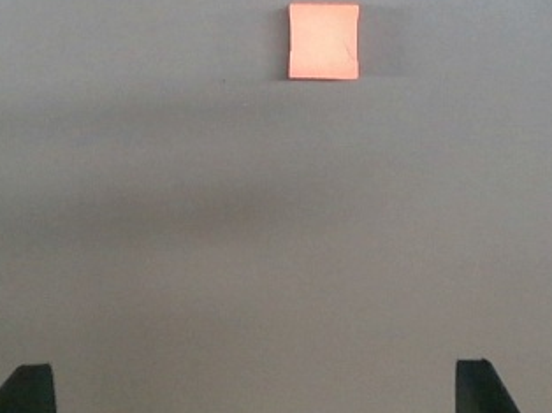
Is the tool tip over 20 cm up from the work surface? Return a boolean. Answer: true
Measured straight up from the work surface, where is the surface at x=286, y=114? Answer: 0.0 cm
